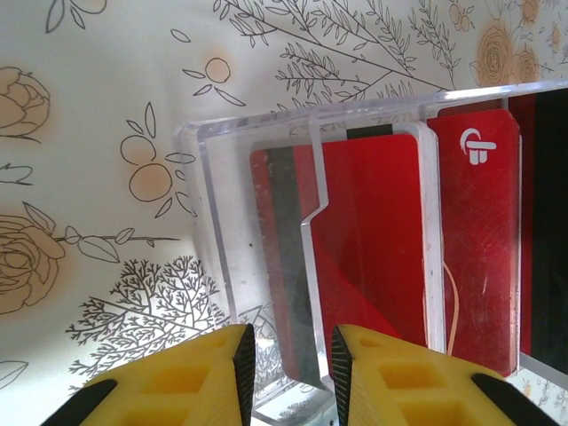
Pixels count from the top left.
Query: Any idea how far point (x=145, y=323) is from point (x=448, y=248) in metres? Reply in plain English.
Result: 0.098 metres or so.
Query: Which of point (x=467, y=40) and point (x=196, y=170) is the camera farther from? Reply in plain English.
Result: Point (x=467, y=40), it's more distant.
Query: Please tell me the depth of point (x=453, y=166) as seen from the camera. Answer in metres. Reply in plain English.
Result: About 0.102 metres from the camera.
Query: Estimate how far from the lens point (x=48, y=336) is. Answer in metres. Reply in plain English.
Result: Maybe 0.094 metres.
